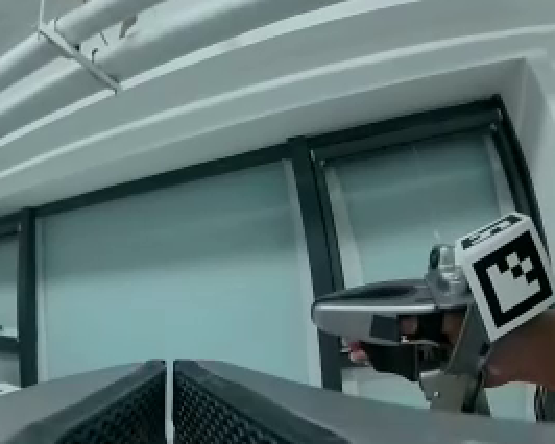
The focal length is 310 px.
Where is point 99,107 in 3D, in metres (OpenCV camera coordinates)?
(-0.764, -0.522, 1.183)

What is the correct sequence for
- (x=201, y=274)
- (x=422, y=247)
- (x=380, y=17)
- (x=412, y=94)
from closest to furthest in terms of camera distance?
(x=380, y=17), (x=412, y=94), (x=422, y=247), (x=201, y=274)

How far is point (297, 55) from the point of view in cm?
116.3

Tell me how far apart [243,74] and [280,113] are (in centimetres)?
23.2

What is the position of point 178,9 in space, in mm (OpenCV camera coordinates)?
(-413, -1034, 1282)

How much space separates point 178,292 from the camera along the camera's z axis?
4.850 ft

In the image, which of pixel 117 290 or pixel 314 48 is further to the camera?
pixel 117 290

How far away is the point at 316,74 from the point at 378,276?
0.844 metres

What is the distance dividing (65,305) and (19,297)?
33.6 centimetres

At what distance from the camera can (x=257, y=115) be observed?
1.173 metres

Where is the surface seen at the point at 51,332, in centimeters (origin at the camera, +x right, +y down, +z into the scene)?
(-133.1, 71.8, 153.0)

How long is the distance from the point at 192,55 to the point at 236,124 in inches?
12.96

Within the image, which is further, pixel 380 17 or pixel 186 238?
pixel 186 238

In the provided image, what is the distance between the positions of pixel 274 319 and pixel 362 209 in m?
0.607

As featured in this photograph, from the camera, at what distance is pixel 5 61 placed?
753 mm

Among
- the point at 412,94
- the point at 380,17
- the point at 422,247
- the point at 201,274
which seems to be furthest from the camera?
the point at 201,274

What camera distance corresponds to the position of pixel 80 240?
1.607 meters

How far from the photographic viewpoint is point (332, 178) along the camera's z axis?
1426mm

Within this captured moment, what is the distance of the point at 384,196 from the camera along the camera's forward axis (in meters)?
1.403

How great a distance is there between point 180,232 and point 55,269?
0.902m

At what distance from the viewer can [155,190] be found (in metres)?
1.578

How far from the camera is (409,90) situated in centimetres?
117.9
